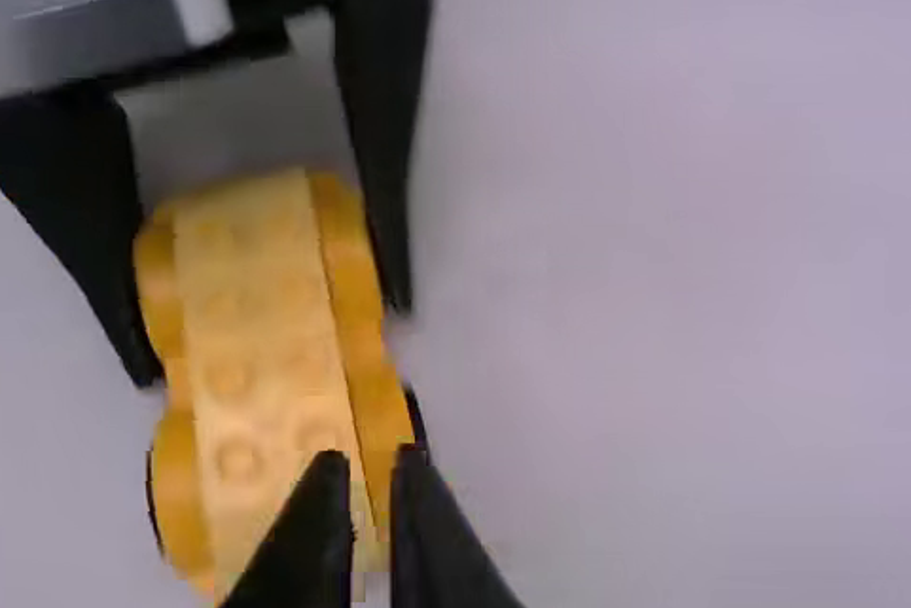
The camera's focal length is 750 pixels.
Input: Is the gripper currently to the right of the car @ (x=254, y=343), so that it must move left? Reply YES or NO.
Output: YES
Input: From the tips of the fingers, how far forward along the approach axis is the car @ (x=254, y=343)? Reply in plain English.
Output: Something like 59mm.
